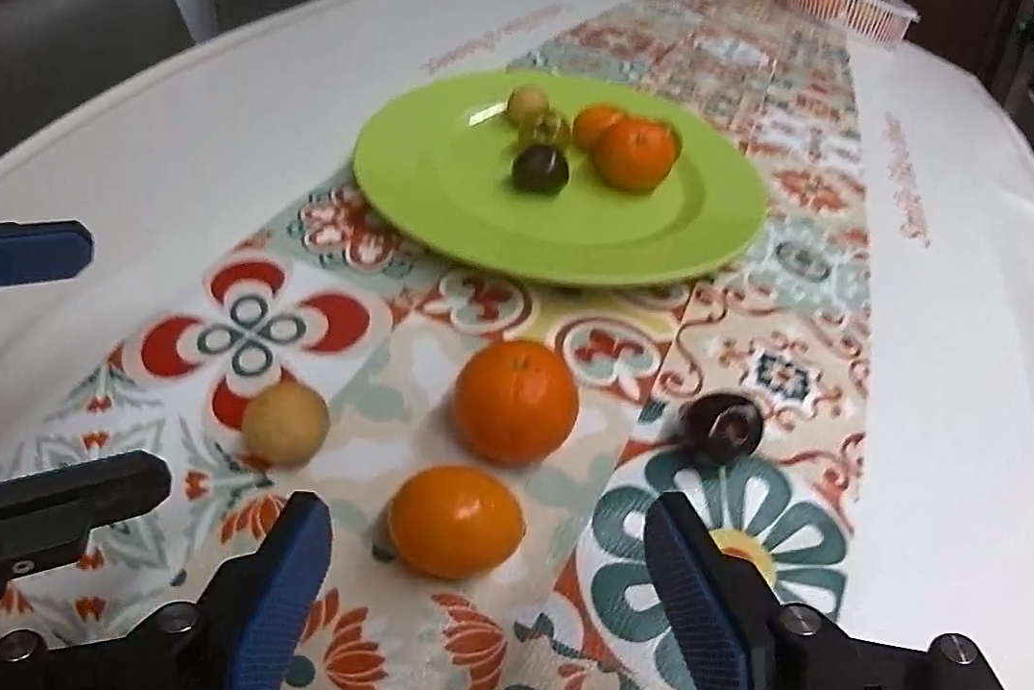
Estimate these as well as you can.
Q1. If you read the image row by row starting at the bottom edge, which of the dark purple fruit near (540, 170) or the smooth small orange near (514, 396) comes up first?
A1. The smooth small orange

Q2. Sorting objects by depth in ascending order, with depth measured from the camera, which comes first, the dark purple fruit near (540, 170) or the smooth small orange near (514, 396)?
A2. The smooth small orange

